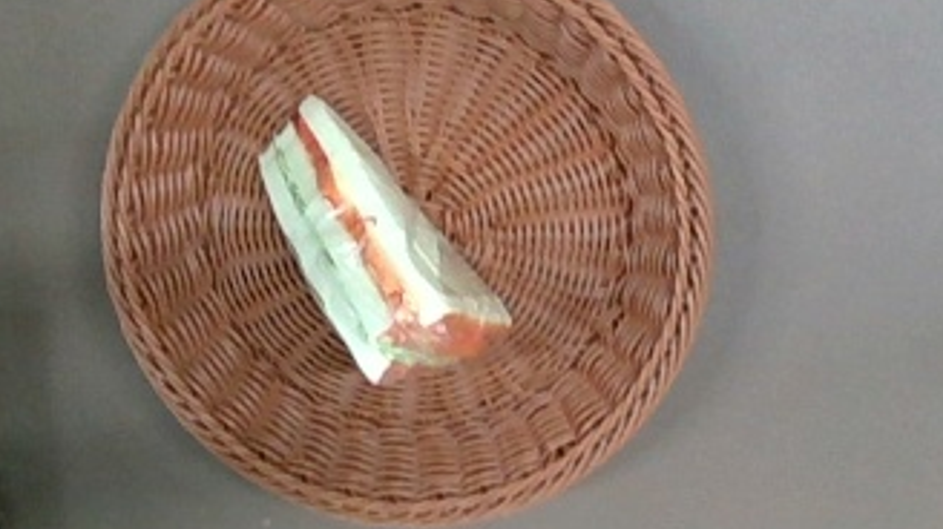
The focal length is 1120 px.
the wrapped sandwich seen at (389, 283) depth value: 0.479m
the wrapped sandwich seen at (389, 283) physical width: 0.060m
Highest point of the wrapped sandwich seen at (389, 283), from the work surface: 0.130m
